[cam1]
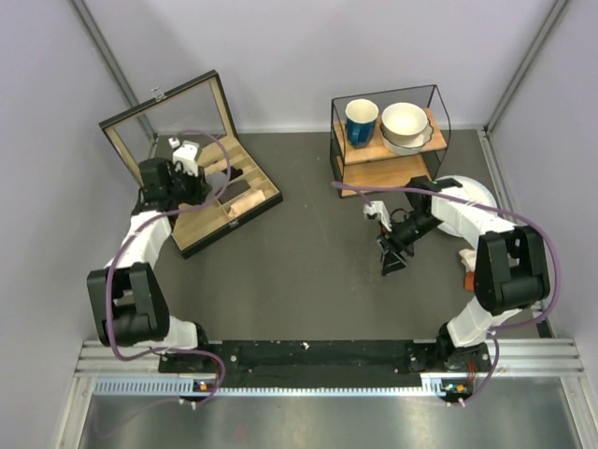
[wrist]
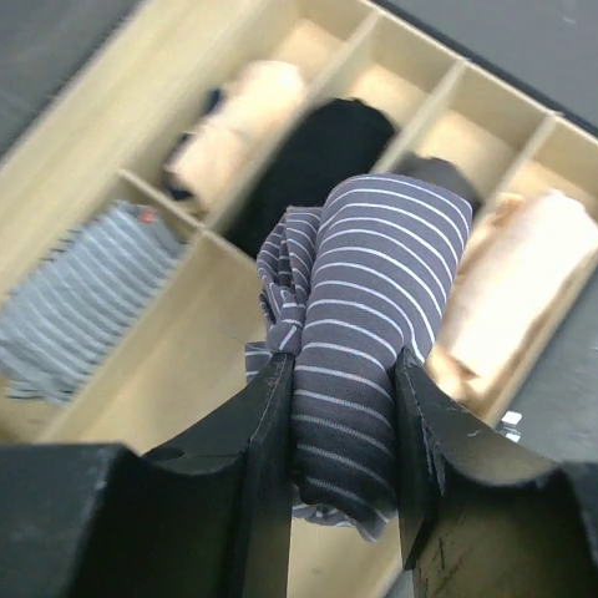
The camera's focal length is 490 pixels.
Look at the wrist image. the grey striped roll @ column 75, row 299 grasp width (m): 0.052
